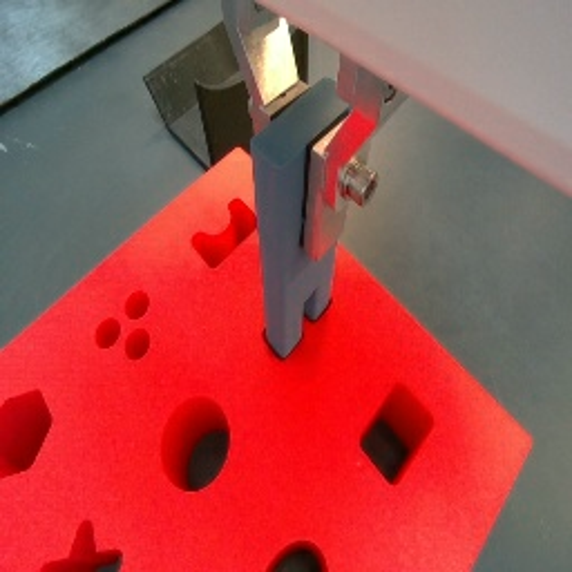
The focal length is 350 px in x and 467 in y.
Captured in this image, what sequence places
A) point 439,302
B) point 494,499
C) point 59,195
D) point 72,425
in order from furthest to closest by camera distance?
point 59,195
point 439,302
point 72,425
point 494,499

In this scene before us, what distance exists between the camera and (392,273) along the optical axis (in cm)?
27.1

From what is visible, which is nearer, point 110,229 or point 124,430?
point 124,430

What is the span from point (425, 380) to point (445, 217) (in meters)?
0.15

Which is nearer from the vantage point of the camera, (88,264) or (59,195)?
(88,264)

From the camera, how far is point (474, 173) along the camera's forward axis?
1.019 feet

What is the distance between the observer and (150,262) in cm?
22.2

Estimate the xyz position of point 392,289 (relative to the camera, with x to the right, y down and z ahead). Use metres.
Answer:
(0.086, 0.000, 0.265)

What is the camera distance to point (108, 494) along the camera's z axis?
0.549ft

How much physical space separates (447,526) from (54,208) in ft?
1.13

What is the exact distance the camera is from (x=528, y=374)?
0.772 feet

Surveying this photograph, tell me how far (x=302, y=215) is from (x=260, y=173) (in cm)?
2.4

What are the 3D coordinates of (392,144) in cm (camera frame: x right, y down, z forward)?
(10.6, -10.2, 32.8)

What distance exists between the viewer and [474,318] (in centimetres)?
25.3

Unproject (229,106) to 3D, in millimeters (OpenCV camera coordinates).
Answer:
(-40, -109, 277)

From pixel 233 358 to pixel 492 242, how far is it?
8.77 inches

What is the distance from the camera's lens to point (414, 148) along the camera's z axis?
0.33m

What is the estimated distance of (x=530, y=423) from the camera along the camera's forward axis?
22.2cm

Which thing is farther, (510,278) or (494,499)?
(510,278)

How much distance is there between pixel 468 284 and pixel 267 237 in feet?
0.64

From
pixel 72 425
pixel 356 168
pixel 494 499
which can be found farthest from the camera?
pixel 72 425

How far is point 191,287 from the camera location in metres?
0.21

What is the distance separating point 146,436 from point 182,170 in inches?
7.96
